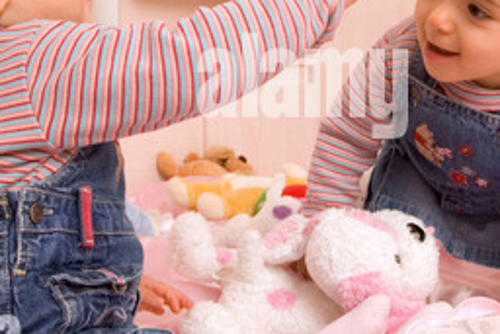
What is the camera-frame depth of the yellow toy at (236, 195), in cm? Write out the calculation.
Edge pixels: (172, 201), (306, 186)
Physical size across the line of sight ≈ 27.1 cm
Size in pixels = √((306 − 172)² + (201 − 186)²) = 135 px
Focal length ≈ 780 px
Distance = focal length × physical size ÷ size in pixels = 780 × 27.1 ÷ 135 = 156.6 cm
